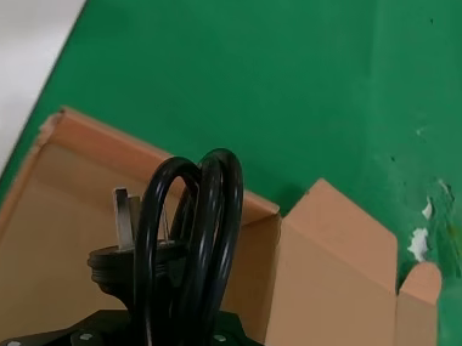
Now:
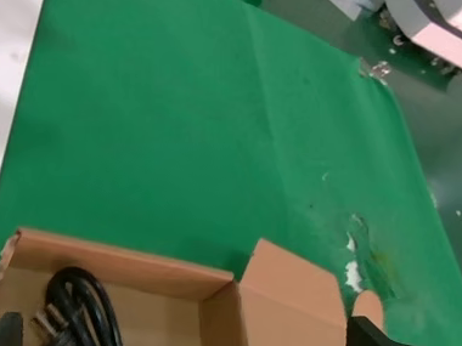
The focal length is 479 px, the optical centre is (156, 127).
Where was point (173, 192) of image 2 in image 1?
[240, 108]
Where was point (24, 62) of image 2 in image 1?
out of view
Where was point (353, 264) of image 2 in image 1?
[422, 231]
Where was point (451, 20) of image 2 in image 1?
out of view
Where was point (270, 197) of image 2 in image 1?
[348, 138]
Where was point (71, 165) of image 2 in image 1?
[137, 57]
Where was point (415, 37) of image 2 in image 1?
out of view
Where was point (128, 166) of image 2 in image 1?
[198, 71]
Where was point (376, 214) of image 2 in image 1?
out of view
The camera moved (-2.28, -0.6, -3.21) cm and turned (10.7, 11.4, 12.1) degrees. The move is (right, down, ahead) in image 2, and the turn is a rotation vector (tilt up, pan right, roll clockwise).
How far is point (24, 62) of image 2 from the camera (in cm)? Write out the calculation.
Match in image 1: out of view, so can't triangulate
Estimated depth ≈ 46.5 cm
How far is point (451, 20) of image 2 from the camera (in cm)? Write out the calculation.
Match in image 1: out of view, so can't triangulate
Estimated depth ≈ 278.5 cm
